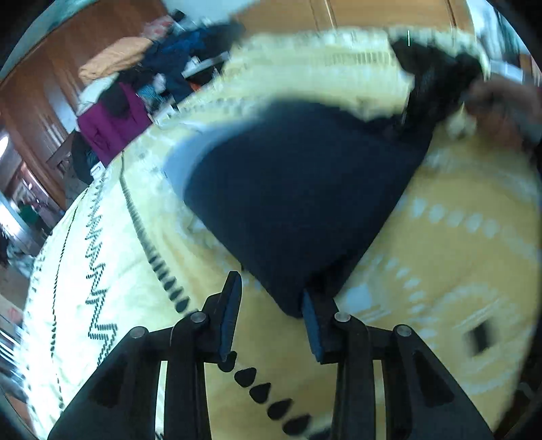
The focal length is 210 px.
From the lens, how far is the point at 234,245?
0.169m

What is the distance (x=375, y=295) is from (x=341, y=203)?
0.226 feet

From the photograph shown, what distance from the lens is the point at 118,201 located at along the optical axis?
39.7cm

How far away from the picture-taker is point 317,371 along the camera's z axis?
0.316 feet

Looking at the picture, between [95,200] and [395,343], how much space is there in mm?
834

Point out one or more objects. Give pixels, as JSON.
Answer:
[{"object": "dark navy garment", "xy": [298, 190]}, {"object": "paler grey panel", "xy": [189, 152]}, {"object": "yellow patterned bedspread", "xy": [457, 271]}]

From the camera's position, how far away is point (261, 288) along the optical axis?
0.474 feet

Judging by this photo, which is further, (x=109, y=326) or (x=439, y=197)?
(x=109, y=326)

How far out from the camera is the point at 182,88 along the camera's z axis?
1.069m

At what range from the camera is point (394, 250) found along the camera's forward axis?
0.405 feet

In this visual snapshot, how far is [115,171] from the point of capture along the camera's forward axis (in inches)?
26.23

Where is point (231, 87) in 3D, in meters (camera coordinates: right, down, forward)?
(-0.152, -0.560, 0.687)

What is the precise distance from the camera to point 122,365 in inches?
1.91

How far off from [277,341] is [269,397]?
0.037m

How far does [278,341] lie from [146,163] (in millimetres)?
563

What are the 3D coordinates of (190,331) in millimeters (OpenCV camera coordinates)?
(-30, 39, 69)
